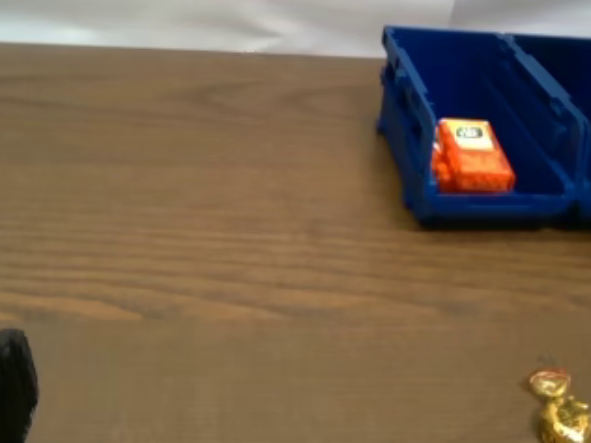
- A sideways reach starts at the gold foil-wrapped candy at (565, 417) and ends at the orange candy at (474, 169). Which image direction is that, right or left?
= left
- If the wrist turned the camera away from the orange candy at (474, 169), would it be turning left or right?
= left
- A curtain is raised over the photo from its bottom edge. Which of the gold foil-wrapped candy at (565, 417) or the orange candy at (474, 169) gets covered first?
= the gold foil-wrapped candy
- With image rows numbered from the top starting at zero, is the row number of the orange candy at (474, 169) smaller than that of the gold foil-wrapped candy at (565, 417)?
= yes
